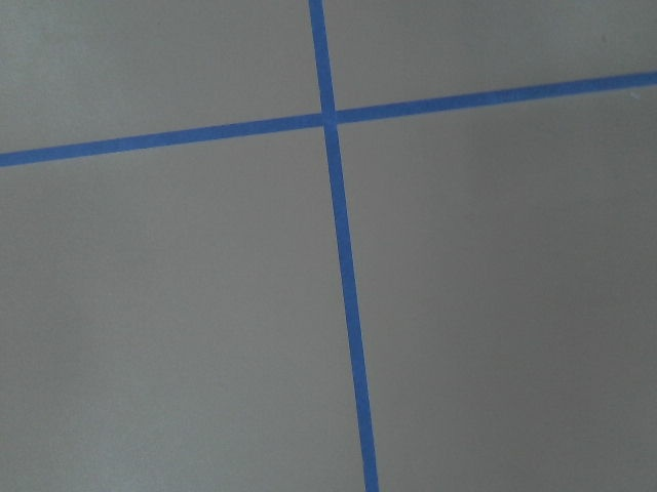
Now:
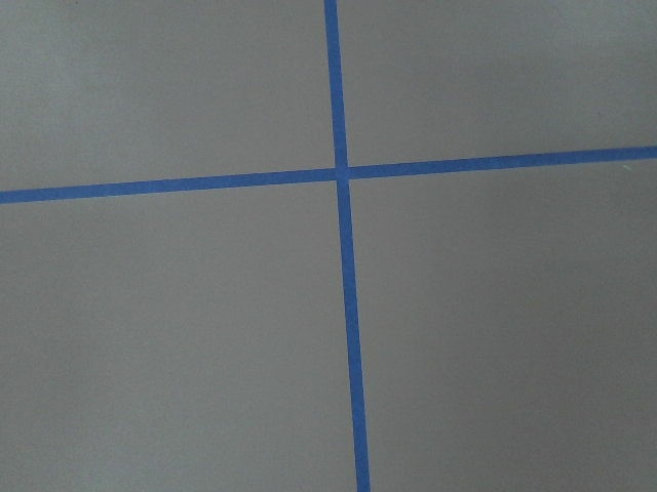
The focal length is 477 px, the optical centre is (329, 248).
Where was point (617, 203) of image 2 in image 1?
[624, 135]
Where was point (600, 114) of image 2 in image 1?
[604, 38]
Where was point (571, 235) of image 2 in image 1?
[575, 172]
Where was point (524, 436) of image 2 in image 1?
[529, 382]
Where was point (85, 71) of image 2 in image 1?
[44, 20]
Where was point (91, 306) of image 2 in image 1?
[74, 274]
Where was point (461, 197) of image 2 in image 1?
[457, 137]
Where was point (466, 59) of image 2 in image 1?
out of view
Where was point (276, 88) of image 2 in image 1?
[253, 28]
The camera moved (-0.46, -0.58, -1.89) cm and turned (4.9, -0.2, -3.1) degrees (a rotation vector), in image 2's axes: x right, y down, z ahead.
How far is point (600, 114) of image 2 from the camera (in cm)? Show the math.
Match in image 1: (604, 38)
Lens distortion: small
With the camera's turn undone = (604, 38) rotated by (-4.9, 0.2, 3.1) degrees = (607, 99)
Disparity in y = 99 - 114 = -15 px
Pixels from centre = 99 - 248 = -149 px
Depth = (focal length × move down - pixels from centre × move ahead) / disparity = (477 × (-0.58) - (-149) × (-1.89)) / (-15) = (-276.66 - 281.61) / (-15) = -558.27 / (-15) = 37.2 cm
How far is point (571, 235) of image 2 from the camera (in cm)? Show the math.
Match in image 1: (575, 172)
Lens distortion: small
With the camera's turn undone = (575, 172) rotated by (-4.9, 0.2, 3.1) degrees = (578, 227)
Disparity in y = 227 - 235 = -8 px, too small to triangulate
Depth ≈ 36.6 cm
